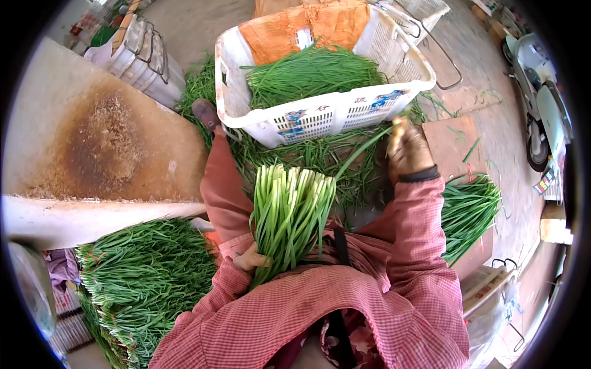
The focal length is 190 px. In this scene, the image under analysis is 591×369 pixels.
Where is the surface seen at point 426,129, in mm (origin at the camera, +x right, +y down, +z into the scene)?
(436, -183, 465)

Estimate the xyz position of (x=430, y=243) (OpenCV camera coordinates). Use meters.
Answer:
(0.239, 0.097, 0.244)

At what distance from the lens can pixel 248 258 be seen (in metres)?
0.336

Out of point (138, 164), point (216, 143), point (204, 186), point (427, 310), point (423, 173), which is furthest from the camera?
point (216, 143)

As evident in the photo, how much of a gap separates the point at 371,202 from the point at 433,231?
1.793 ft

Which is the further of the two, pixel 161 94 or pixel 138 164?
pixel 161 94

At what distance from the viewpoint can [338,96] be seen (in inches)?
17.30

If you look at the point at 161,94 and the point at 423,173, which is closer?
the point at 423,173

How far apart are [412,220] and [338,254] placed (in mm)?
175

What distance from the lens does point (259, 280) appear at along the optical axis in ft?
1.037

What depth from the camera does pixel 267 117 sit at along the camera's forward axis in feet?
1.504

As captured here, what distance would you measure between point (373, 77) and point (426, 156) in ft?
2.055

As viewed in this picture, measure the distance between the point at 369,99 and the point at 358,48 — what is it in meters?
0.503

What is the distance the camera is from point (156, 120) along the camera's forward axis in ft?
1.568

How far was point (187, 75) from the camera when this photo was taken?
0.949 meters

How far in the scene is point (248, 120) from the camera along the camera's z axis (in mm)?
451

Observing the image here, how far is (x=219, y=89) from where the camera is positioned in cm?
47.3

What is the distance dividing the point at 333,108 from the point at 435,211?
39.5 cm

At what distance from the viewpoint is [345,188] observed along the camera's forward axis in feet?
2.578

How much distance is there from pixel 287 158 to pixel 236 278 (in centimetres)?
56.1

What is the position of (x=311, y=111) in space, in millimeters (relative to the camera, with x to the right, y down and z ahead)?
(58, -210, 498)

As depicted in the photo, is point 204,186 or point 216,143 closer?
point 204,186

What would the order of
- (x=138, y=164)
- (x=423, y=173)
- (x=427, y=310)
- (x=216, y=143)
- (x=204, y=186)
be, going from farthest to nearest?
(x=216, y=143), (x=204, y=186), (x=138, y=164), (x=423, y=173), (x=427, y=310)
